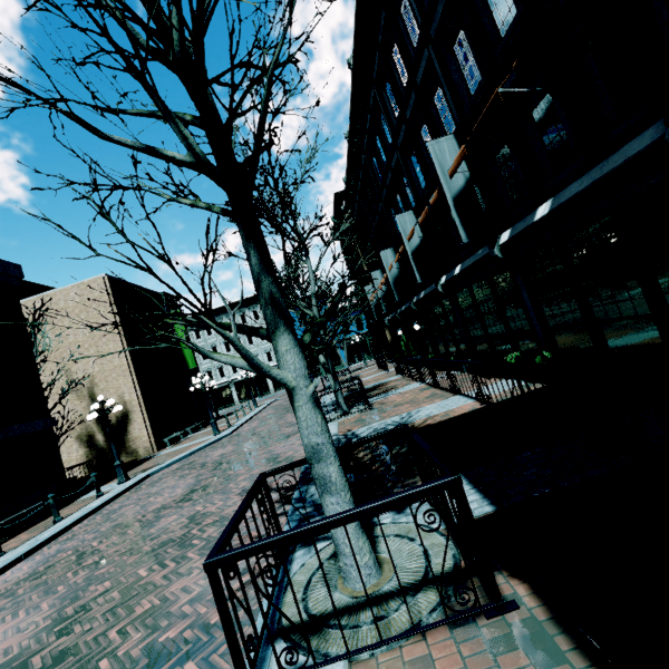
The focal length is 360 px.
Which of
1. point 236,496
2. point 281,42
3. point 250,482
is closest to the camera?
point 281,42

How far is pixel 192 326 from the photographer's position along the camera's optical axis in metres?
3.89

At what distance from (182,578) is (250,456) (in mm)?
6981

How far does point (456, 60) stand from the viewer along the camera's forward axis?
883 cm

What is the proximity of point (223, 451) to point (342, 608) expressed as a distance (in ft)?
42.5

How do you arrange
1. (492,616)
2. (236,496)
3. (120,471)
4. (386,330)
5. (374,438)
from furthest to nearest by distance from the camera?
(386,330) → (120,471) → (236,496) → (374,438) → (492,616)

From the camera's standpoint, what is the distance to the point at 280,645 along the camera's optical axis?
310cm

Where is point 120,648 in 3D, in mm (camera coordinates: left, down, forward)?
(2386, 3501, 4026)

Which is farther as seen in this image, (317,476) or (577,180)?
(577,180)

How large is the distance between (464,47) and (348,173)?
15441 millimetres

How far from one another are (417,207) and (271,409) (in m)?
17.9

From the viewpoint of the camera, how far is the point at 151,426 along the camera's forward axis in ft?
73.7

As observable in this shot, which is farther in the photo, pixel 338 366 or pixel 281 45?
pixel 338 366

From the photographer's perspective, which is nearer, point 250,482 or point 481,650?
point 481,650

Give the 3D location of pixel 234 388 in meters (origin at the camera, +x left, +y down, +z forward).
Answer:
(13.52, 7.31, 48.17)

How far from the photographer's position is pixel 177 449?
19807 millimetres

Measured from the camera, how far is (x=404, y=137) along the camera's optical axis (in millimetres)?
13315

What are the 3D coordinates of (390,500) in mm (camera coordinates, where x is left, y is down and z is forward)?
(-421, 1248, 2714)

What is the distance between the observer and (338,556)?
3.56 m

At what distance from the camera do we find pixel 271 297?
12.5 ft

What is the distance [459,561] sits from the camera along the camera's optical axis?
3386 millimetres

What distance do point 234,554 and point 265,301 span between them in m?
2.30

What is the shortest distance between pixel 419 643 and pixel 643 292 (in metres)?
6.27
